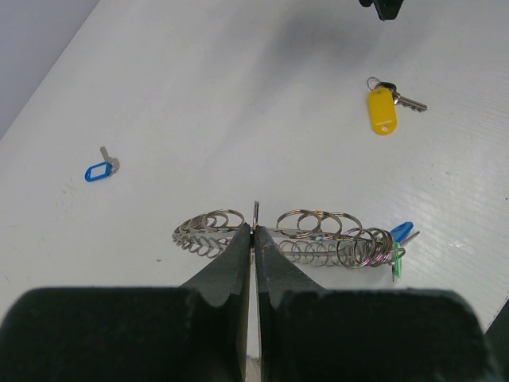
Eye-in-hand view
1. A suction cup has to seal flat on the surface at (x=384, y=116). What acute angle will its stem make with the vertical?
~6 deg
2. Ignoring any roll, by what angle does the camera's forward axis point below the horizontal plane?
~62 deg
